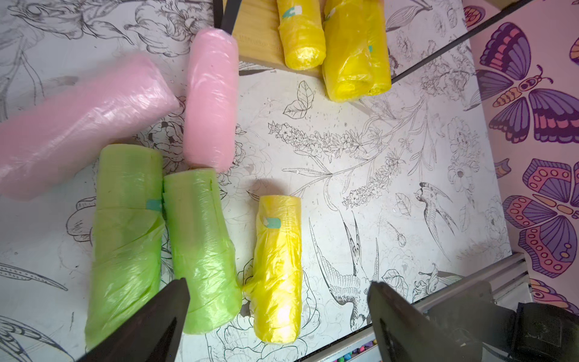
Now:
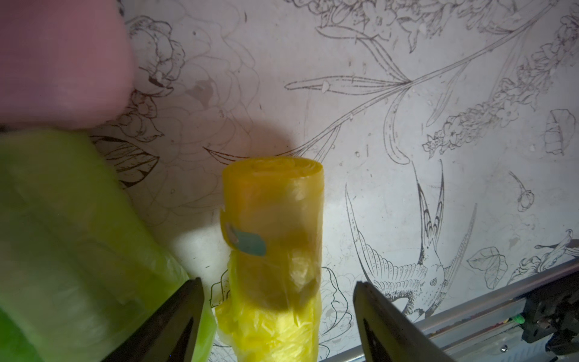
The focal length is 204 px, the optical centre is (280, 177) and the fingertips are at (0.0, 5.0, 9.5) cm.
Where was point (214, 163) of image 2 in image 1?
[250, 199]
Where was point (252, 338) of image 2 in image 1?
[271, 279]
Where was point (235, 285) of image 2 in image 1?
[265, 247]
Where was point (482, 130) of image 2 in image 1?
[367, 198]
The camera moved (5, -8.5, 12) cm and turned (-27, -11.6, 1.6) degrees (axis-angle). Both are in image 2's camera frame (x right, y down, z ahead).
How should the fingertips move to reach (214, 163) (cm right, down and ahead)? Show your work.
In image 1: (250, 199)
Lens distortion: small
Corrected for the turn = (250, 199) rotated by (27, 11.6, -1.6) degrees = (291, 100)
Parallax in x = 291 - 214 = 77 px
Pixels from centre = 291 - 280 = 11 px
Depth = (focal length * move right - pixels from centre * move ahead) / parallax = (204 * 5 - 11 * 12) / 77 = (1020 - 132) / 77 = 888 / 77 = 11.5 cm
Right of the camera = (x - centre x) * depth / focal length = (214 - 280) * 11.5 / 204 = -3.7 cm
Down from the camera = (y - centre y) * depth / focal length = (163 - 177) * 11.5 / 204 = -0.8 cm
Offset = (right, down, depth) - fingertips = (-3.7, -0.8, 11.5) - (0.0, 5.0, 9.5) = (-3.7, -5.8, 2.0) cm
If I closed now, would that point be between the fingertips? no
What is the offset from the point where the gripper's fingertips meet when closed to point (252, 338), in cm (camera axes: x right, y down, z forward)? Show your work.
In image 1: (271, 279)
Lens distortion: small
Corrected for the turn = (271, 279) rotated by (27, 11.6, -1.6) degrees = (313, 175)
Parallax in y = 175 - 338 = -163 px
Pixels from centre = 175 - 177 = -2 px
Depth = (focal length * move down - pixels from centre * move ahead) / parallax = (204 * (-8.5) - (-2) * 12) / (-163) = (-1734 - (-24)) / (-163) = -1710 / (-163) = 10.5 cm
Right of the camera ≈ -1.4 cm
Down from the camera ≈ 7.8 cm
Offset = (right, down, depth) - fingertips = (-1.4, 7.8, 10.5) - (0.0, 5.0, 9.5) = (-1.4, 2.8, 1.0) cm
If I closed now, would that point be between the fingertips? no
